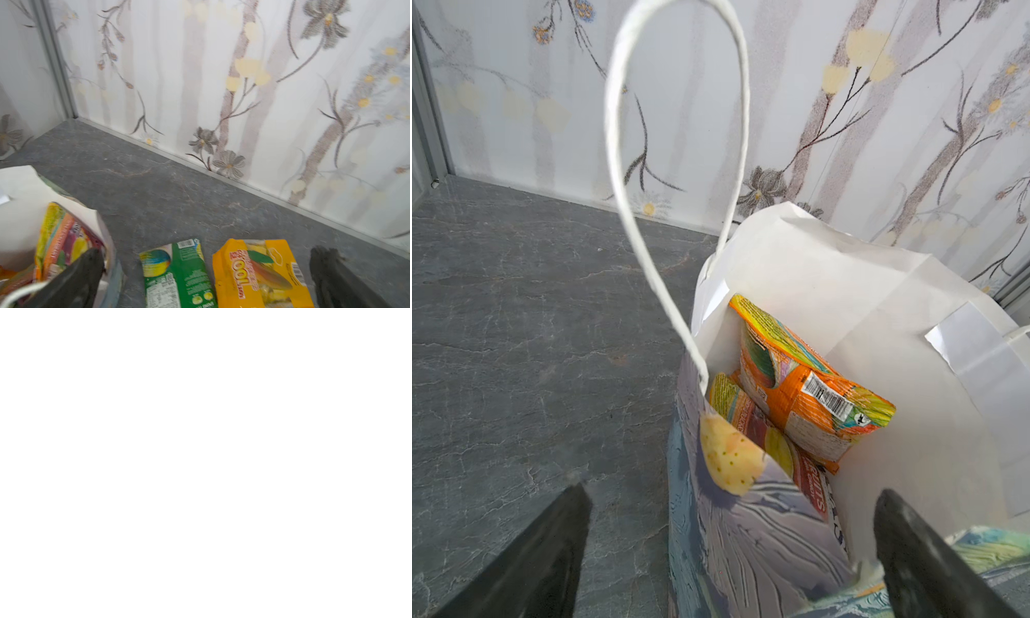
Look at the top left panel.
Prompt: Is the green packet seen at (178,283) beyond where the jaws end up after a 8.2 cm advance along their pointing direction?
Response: Yes

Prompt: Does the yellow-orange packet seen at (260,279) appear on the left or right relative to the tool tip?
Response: Right

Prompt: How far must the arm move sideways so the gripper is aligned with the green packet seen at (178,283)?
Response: Left by 1.8 in

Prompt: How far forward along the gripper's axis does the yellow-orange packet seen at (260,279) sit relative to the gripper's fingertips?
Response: 6.7 in

